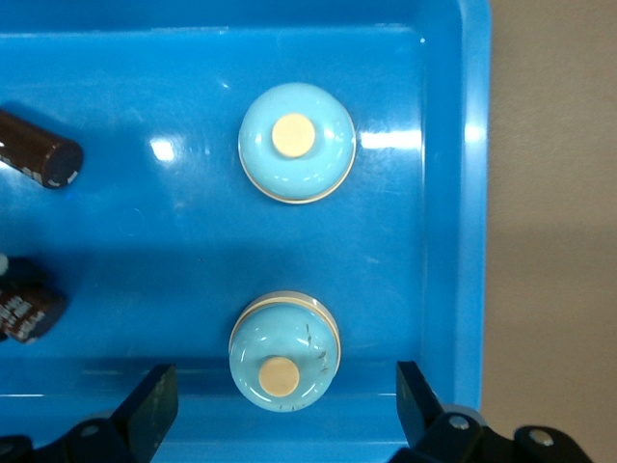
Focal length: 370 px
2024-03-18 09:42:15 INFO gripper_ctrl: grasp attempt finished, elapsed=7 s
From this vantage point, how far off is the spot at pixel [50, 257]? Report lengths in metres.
approximately 0.221 metres
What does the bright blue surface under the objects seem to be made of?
It seems to be made of smooth, shiny plastic.
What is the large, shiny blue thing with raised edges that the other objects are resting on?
A blue tray
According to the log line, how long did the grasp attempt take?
The grasp attempt took 7 s.
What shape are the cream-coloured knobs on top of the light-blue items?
They are round, like small discs.
